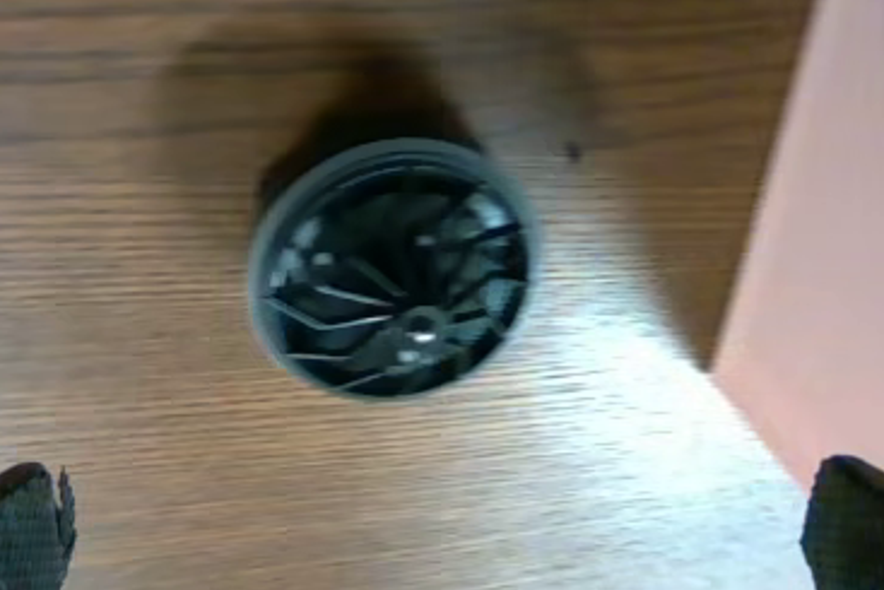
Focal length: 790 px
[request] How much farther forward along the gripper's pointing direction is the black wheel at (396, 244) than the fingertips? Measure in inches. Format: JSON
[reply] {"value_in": 2.0}
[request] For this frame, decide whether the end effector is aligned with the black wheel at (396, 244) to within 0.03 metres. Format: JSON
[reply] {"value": true}
